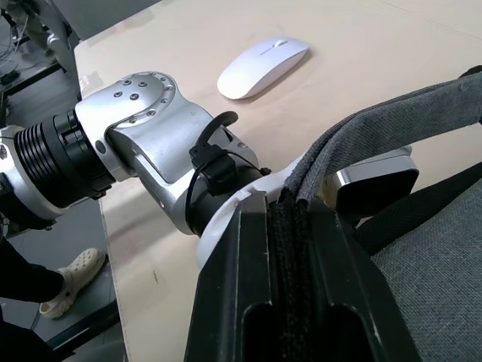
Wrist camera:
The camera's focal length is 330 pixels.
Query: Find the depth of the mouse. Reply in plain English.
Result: In this image, the depth of the mouse is roughly 14.0 inches.
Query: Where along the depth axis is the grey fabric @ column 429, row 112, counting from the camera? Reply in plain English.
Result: The grey fabric @ column 429, row 112 lies at roughly 4.2 inches from the camera.
